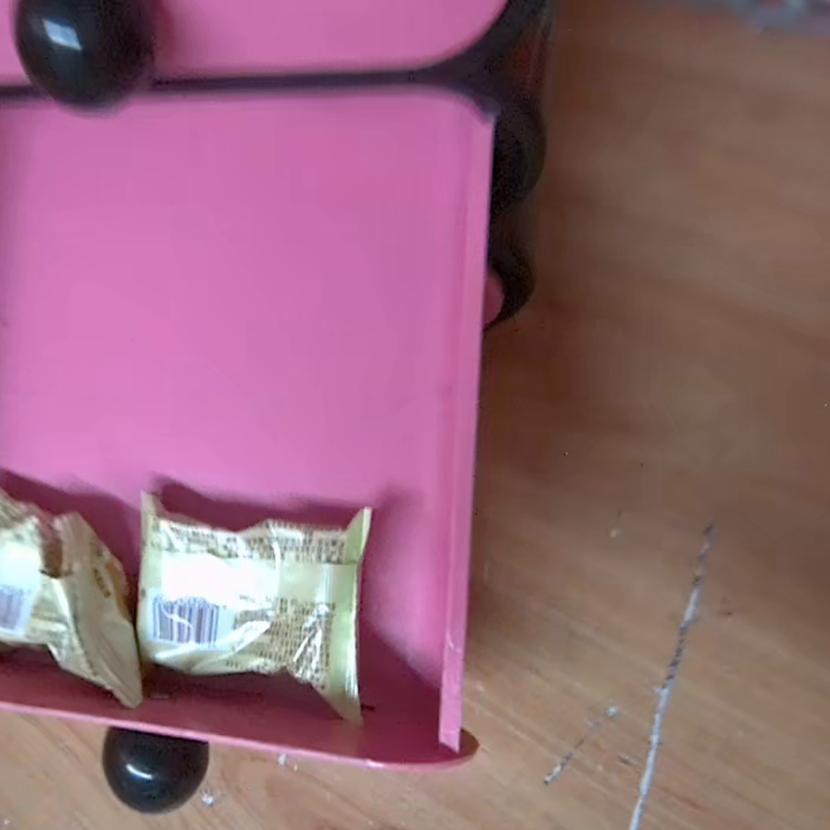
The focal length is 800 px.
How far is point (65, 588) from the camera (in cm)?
21.7
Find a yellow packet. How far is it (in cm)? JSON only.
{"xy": [33, 584], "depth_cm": 23.8}
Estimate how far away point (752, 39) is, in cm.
31.3
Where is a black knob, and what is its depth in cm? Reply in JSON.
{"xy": [80, 8], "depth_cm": 16.5}
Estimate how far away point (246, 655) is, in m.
0.225
